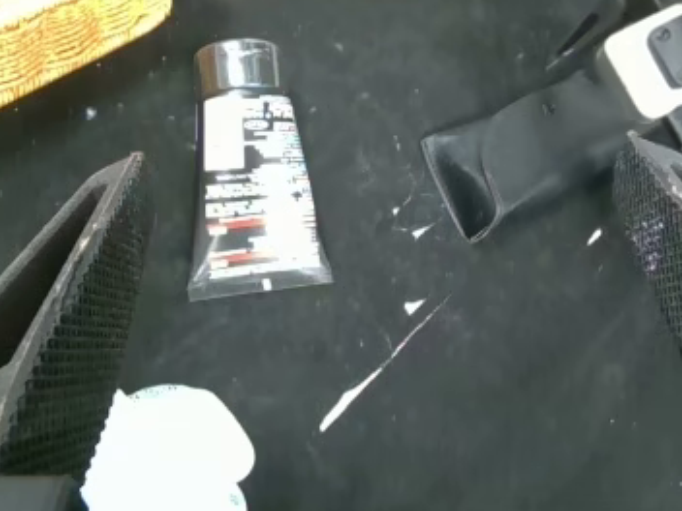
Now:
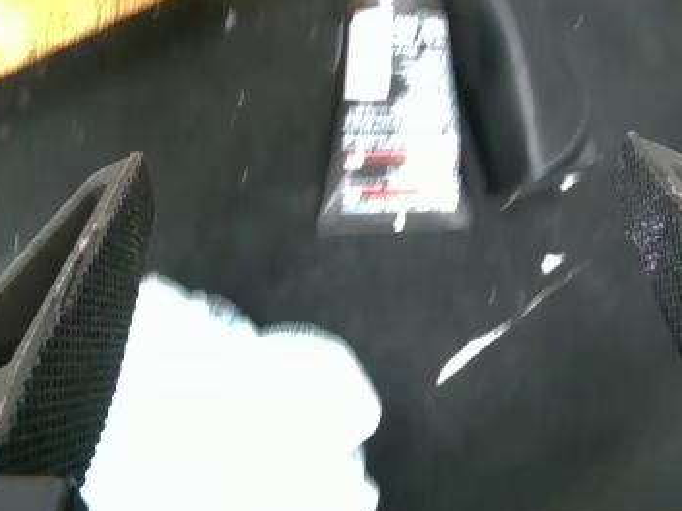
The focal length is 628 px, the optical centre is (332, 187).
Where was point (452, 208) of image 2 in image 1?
[315, 264]
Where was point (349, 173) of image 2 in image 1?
[215, 238]
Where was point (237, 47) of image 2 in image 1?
[97, 136]
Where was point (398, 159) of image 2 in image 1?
[260, 222]
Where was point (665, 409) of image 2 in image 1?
[529, 425]
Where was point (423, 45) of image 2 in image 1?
[272, 117]
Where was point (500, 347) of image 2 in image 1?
[376, 388]
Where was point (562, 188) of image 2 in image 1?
[415, 236]
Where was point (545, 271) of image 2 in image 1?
[408, 313]
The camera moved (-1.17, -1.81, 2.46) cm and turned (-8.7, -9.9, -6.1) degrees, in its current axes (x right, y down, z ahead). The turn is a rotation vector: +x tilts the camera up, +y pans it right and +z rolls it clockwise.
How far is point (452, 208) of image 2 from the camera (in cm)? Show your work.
Match in image 1: (315, 264)
Lens distortion: small
With the camera's turn undone = (315, 264) rotated by (8.7, 9.9, 6.1) degrees = (421, 172)
Shift in y = 172 - 208 = -36 px
Pixels from centre = 172 - 187 = -15 px
Depth = (focal length × move down - pixels from centre × move ahead) / shift = (628 × (-1.81) - (-15) × 2.46) / (-36) = (-1136.68 - (-36.9)) / (-36) = -1099.78 / (-36) = 30.5 cm
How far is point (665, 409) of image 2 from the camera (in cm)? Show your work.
Match in image 1: (529, 425)
Lens distortion: small
With the camera's turn undone = (529, 425) rotated by (8.7, 9.9, 6.1) degrees = (620, 359)
Shift in y = 359 - 409 = -50 px
Pixels from centre = 359 - 187 = 172 px
Depth = (focal length × move down - pixels from centre × move ahead) / shift = (628 × (-1.81) - 172 × 2.46) / (-50) = (-1136.68 - 423.12) / (-50) = -1559.8 / (-50) = 31.2 cm
